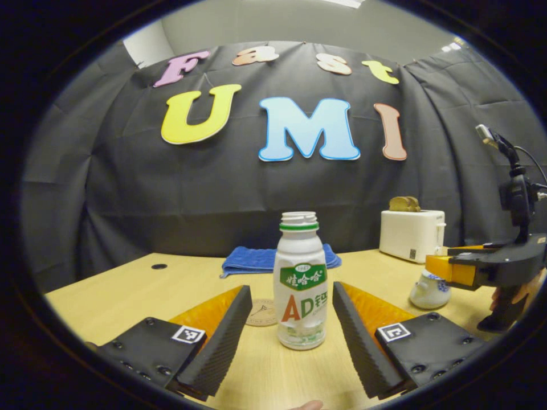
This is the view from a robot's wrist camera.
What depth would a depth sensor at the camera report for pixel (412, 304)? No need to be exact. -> 21 centimetres
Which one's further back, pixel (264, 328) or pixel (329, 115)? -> Pixel (329, 115)
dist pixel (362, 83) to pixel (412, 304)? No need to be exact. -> 104 centimetres
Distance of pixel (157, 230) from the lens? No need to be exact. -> 61 centimetres
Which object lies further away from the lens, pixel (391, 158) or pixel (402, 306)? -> Pixel (391, 158)
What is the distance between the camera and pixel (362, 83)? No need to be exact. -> 65 centimetres
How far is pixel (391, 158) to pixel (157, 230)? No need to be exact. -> 101 centimetres
